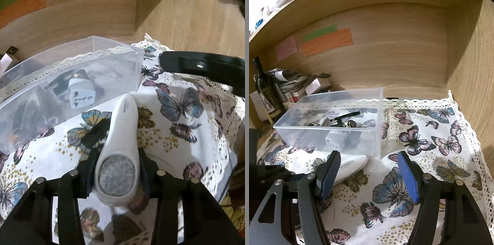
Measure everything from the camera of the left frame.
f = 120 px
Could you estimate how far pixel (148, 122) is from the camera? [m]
around 0.157 m
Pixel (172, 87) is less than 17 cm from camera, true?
nope
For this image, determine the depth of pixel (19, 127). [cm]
around 9.9 cm
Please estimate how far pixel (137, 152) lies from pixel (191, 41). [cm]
around 32.7 cm
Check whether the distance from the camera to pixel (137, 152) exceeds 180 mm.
nope
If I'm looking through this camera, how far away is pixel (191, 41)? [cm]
around 21.8 cm
